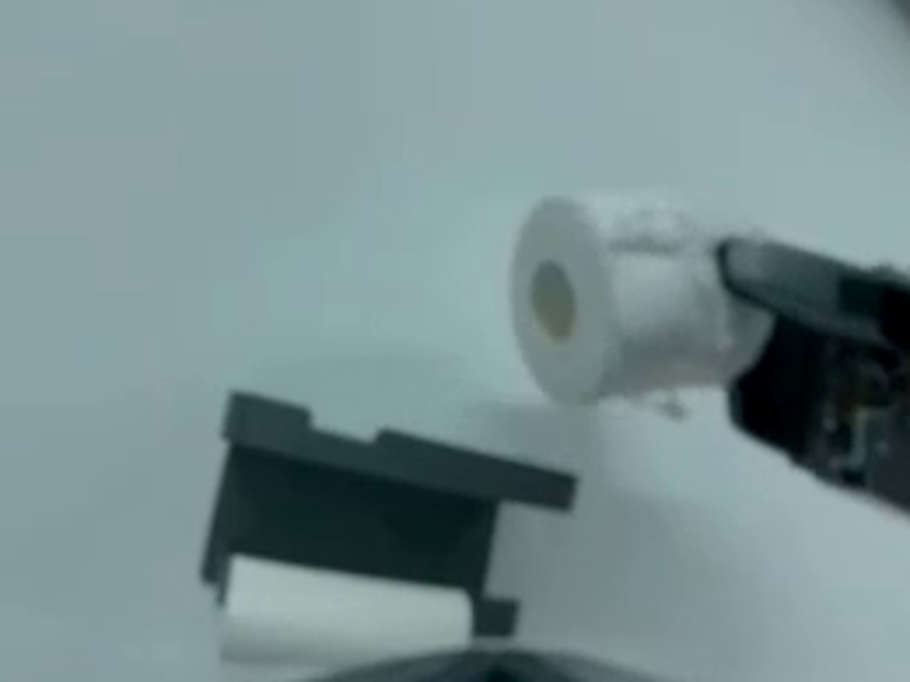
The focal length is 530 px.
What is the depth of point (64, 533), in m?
0.231
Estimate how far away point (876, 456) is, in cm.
21.8
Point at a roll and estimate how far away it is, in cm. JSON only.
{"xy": [621, 309], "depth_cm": 21.8}
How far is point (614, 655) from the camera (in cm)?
36.7
